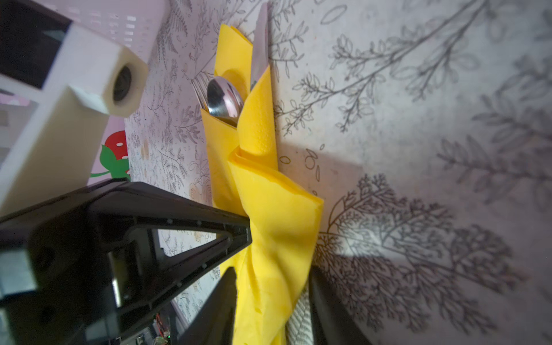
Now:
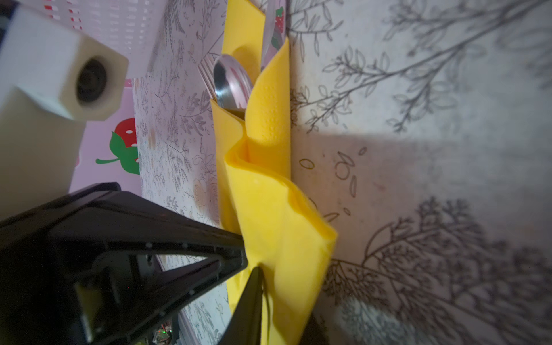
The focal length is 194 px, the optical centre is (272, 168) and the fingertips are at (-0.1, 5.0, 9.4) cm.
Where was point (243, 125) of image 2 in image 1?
[234, 132]
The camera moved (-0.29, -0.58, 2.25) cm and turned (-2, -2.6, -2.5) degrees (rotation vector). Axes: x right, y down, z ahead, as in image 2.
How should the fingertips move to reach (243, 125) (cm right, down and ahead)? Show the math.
Match in image 1: (234, 132)
Lens distortion: small
Corrected for the turn = (234, 132) rotated by (2, 2.6, 2.5) degrees = (245, 124)
Disparity in x = 245 − 243 = 2 px, too small to triangulate
Estimated depth ≈ 9.1 cm
Right of the camera = (x − centre x) × depth / focal length = (243 − 272) × 9.1 / 194 = -1.4 cm
Down from the camera = (y − centre y) × depth / focal length = (125 − 168) × 9.1 / 194 = -2.0 cm
Offset = (right, down, depth) − fingertips = (-1.4, -2.0, 9.1) − (-0.1, 5.0, 9.4) = (-1.3, -7.0, -0.3) cm
Between the fingers? no
